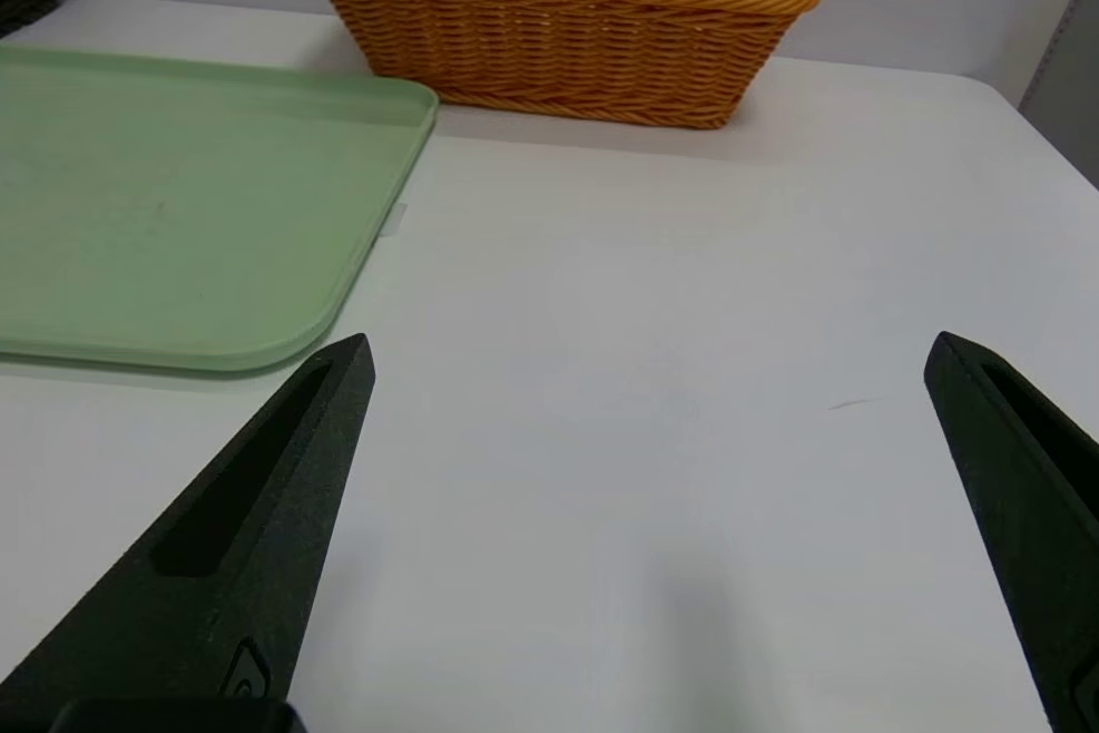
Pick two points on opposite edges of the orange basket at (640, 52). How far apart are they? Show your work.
Actual size ≈ 23.7 cm
Edge pixels: (365, 55), (768, 55)
Size in the image = 768 - 365 = 403 px
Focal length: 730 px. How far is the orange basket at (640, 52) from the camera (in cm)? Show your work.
Distance = focal length · actual size / size in the image = 730 · 23.7 / 403 = 42.9 cm
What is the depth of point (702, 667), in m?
0.193
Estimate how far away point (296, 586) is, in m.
0.087
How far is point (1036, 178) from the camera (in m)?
0.437
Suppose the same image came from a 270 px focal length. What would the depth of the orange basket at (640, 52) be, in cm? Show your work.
Distance = focal length · actual size / size in the image = 270 · 23.7 / 403 = 15.9 cm
